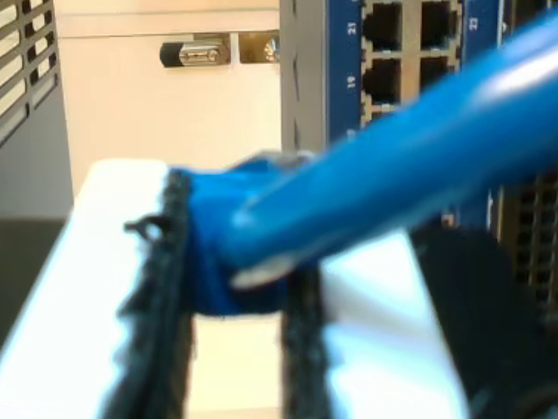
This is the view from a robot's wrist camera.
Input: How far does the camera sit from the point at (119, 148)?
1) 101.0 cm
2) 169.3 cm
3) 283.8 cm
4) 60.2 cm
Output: 3
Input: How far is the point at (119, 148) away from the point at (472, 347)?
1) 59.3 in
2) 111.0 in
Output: 2
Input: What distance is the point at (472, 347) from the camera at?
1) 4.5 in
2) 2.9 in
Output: 2
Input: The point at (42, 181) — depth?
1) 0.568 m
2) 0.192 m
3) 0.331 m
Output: 1
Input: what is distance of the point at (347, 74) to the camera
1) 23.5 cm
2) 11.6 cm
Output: 1
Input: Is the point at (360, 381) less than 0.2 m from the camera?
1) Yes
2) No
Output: 1
